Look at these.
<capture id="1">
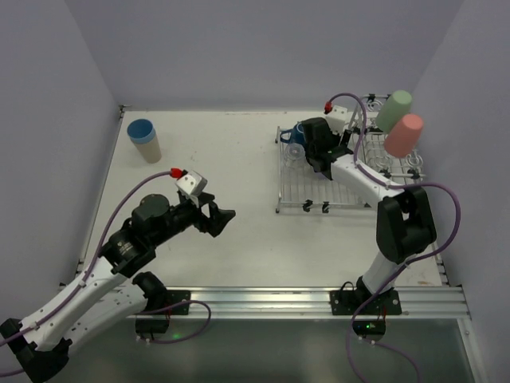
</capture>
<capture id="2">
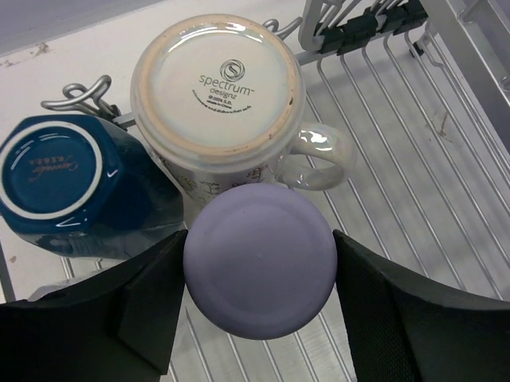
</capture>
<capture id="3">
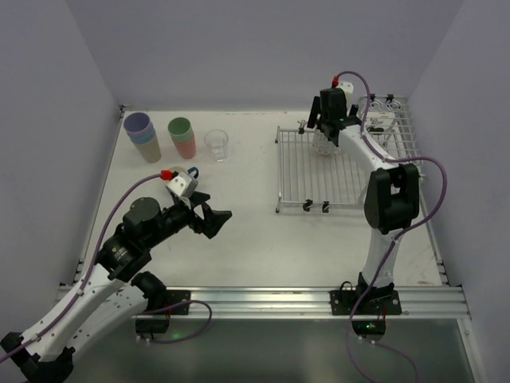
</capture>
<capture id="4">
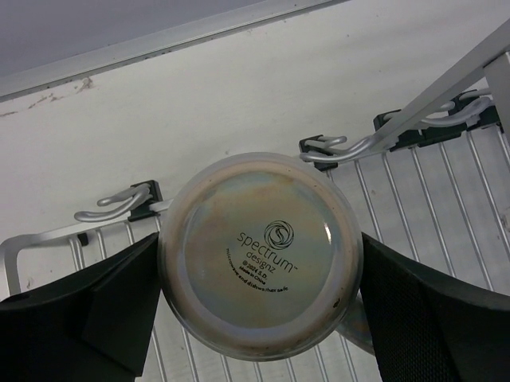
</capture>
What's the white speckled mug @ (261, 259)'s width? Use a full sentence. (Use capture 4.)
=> Side to side, the width of the white speckled mug @ (261, 259) is about 8.1cm.
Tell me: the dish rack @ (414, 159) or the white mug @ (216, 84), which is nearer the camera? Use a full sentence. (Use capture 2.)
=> Of the dish rack @ (414, 159) and the white mug @ (216, 84), the shallower in depth is the white mug.
